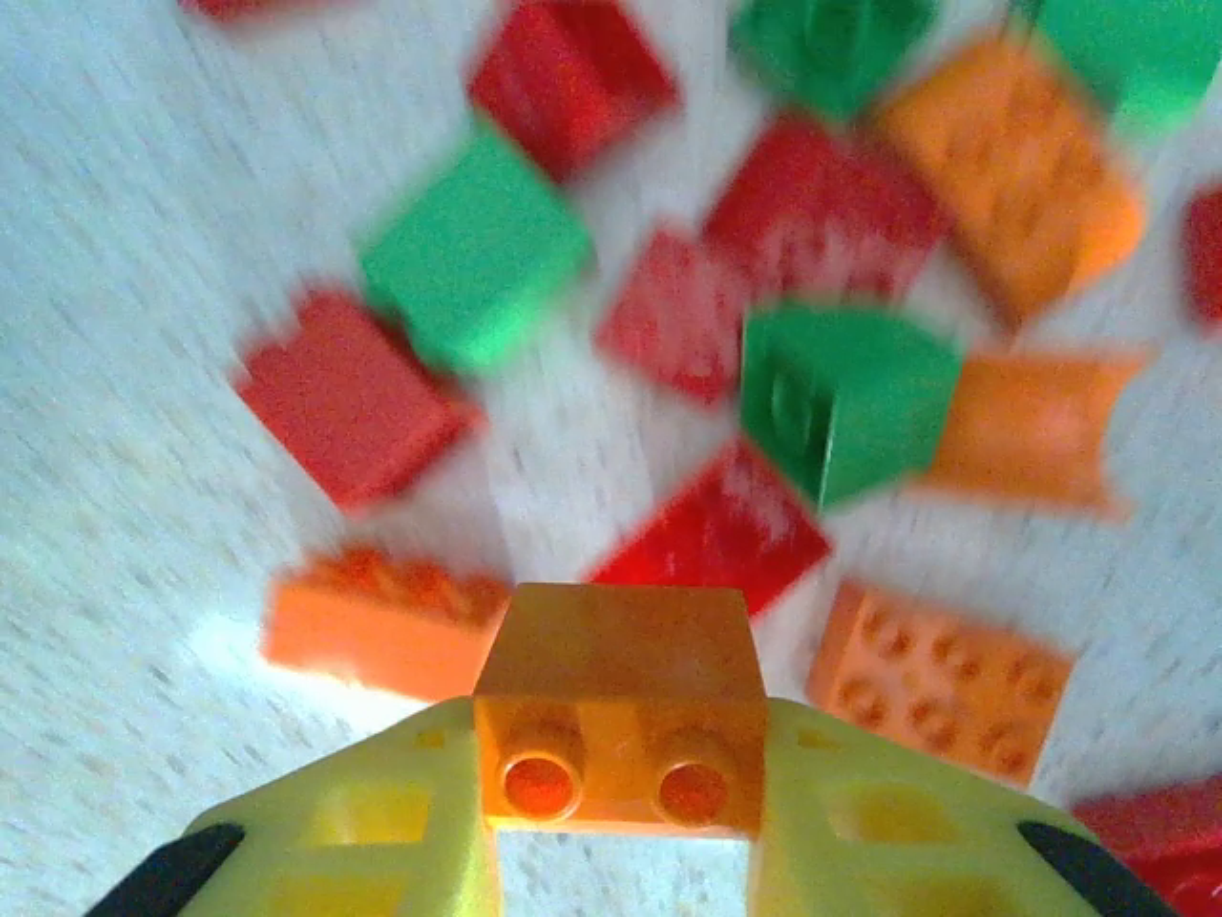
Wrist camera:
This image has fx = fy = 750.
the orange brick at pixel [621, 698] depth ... 3.1 inches
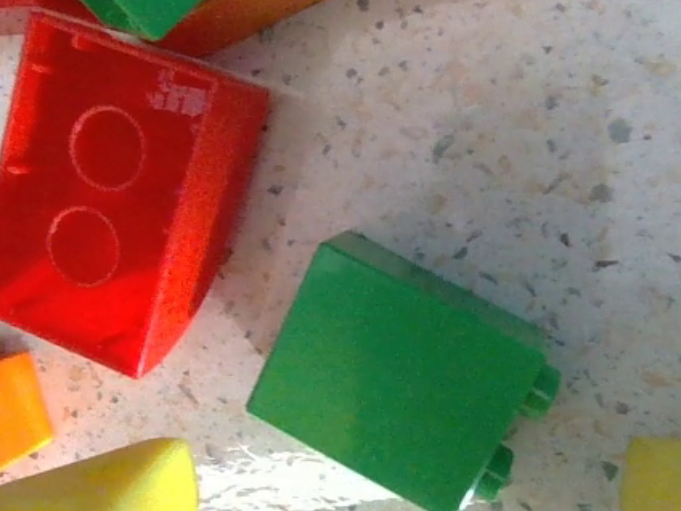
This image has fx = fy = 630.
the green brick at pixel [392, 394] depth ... 3.9 inches
